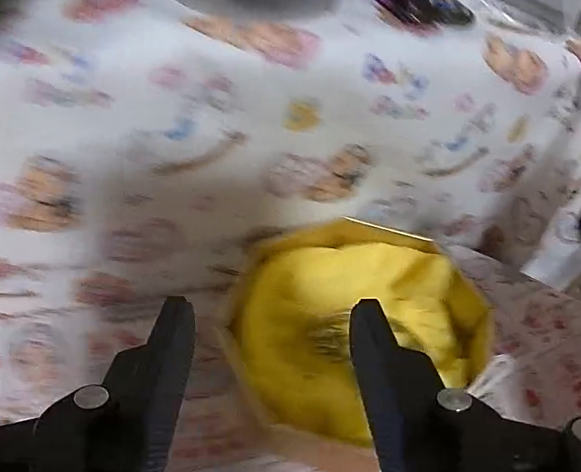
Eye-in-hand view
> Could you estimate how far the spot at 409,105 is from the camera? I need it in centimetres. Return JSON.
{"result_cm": 18.7}
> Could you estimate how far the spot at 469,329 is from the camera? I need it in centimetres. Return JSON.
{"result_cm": 21.9}
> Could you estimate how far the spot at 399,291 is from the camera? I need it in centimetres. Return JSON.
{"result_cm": 23.8}
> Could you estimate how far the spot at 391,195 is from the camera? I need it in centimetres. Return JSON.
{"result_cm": 24.1}
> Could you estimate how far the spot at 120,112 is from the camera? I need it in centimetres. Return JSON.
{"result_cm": 15.1}
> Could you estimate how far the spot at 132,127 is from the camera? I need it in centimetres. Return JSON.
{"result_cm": 15.8}
